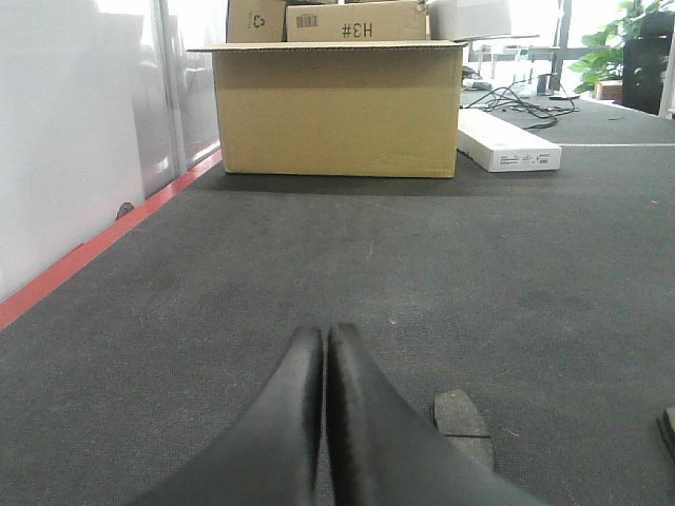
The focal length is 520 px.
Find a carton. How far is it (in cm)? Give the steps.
Position in the image: (308, 108)
Opposite edges: (217, 109), (458, 109)
Size in the image = 458 - 217 = 241 px
True size: about 44.2 cm
Depth = focal length * true size / size in the image = 520 * 44.2 / 241 = 95.4 cm
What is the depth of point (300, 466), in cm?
6.9
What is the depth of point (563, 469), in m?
0.323
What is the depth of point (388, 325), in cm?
48.7
